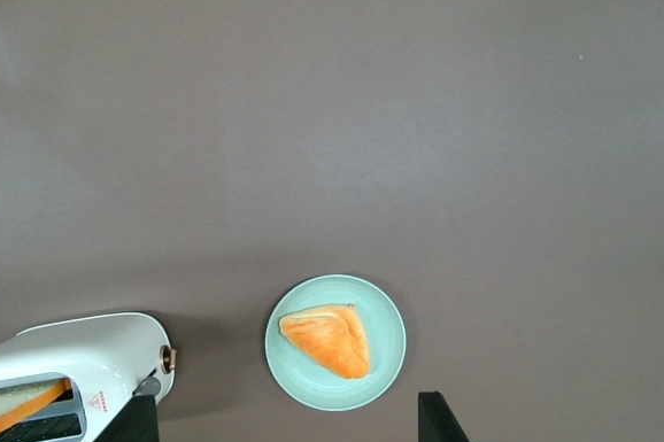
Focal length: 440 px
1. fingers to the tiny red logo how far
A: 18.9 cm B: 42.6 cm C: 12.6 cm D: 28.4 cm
B
